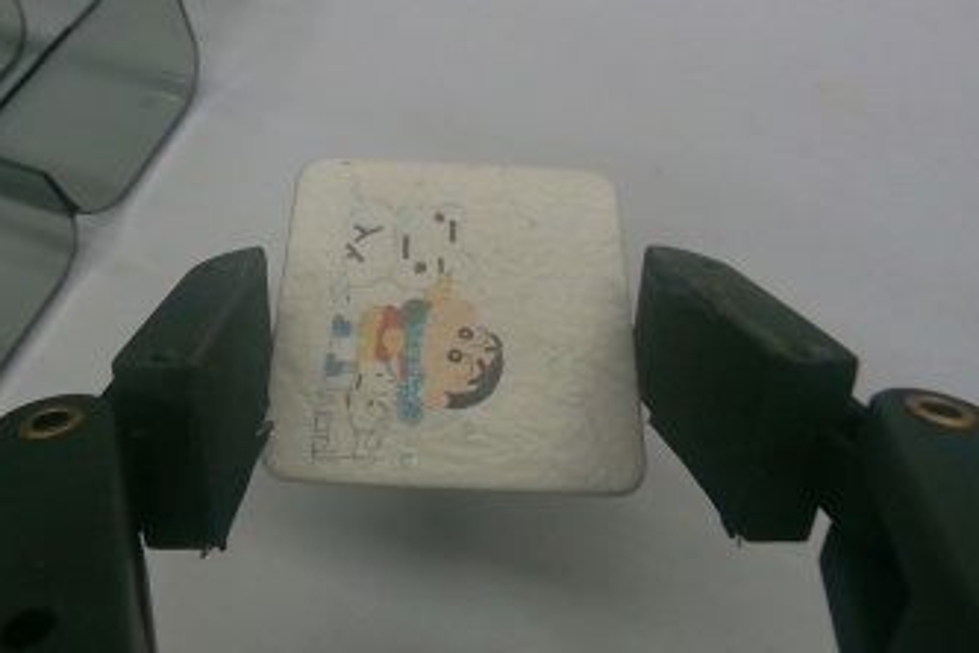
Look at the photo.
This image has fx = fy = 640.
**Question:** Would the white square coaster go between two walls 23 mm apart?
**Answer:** no

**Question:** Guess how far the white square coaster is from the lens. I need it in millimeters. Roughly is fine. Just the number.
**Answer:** 87

